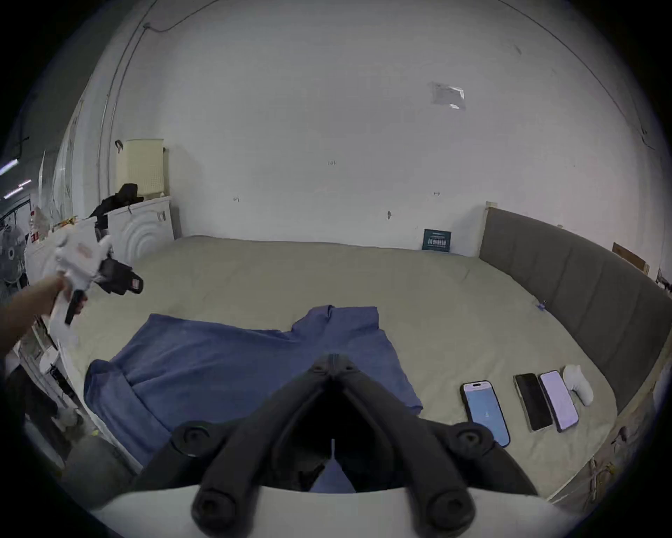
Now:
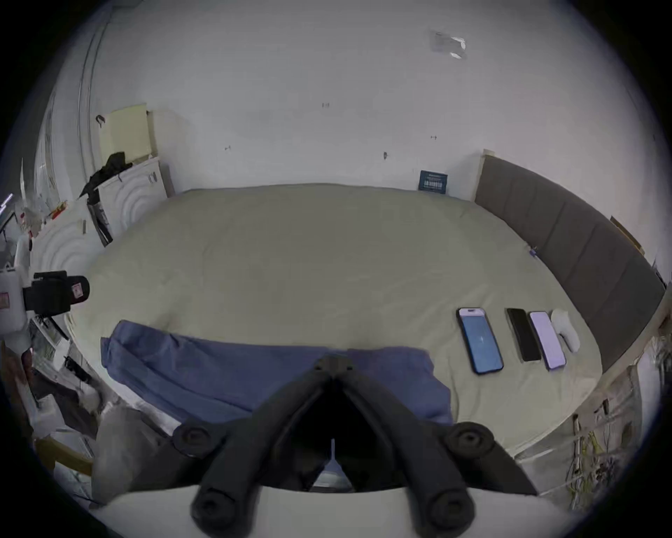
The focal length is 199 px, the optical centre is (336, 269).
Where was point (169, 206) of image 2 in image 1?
[175, 248]
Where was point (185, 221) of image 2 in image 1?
[186, 268]
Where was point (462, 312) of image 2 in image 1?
[467, 388]
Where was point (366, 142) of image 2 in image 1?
[370, 202]
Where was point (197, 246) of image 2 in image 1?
[192, 298]
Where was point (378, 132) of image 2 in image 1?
[382, 191]
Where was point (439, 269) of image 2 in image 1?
[442, 339]
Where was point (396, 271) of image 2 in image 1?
[396, 344]
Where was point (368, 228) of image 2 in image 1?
[368, 294]
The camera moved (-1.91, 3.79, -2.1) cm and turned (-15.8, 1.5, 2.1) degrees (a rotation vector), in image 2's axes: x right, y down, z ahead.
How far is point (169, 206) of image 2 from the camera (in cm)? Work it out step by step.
In image 1: (175, 248)
Lens distortion: too large to triangulate
Estimated depth ≈ 87.6 cm
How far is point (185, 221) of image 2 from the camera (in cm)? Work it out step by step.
In image 1: (186, 268)
Lens distortion: too large to triangulate
Estimated depth ≈ 68.4 cm
